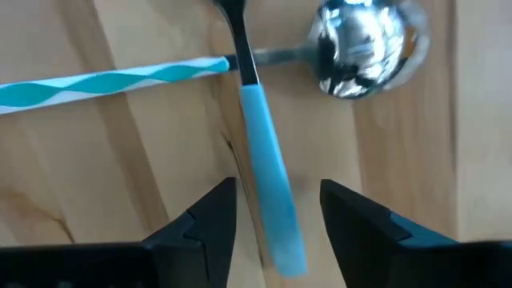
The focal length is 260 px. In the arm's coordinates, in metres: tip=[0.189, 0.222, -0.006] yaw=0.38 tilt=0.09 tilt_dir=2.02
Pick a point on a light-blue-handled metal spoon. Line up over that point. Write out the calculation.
Light-blue-handled metal spoon: at (268, 180)
Spot straight below the gripper: (285, 188)
Gap right in the image ≈ -0.008 m
Gap up in the image ≈ 0.006 m
Image right, in the arm's axes = (cos(yaw), sin(yaw)) = (cos(0.38), sin(0.38)) = (0.929, 0.371)
Image up, in the arm's axes = (-sin(yaw), cos(yaw)) = (-0.371, 0.929)
Move = gap right × image right + gap up × image up = -0.008 × (0.929, 0.371) + 0.006 × (-0.371, 0.929) = (-0.010, 0.003) m
Target = tip + move = (0.189, 0.222) + (-0.010, 0.003) = (0.179, 0.225) m
Distance to move = √((-0.010)² + 0.003²) = 0.010 m
Lined up before moving (within 0.02 m)? 0.010 < 0.02, so yes
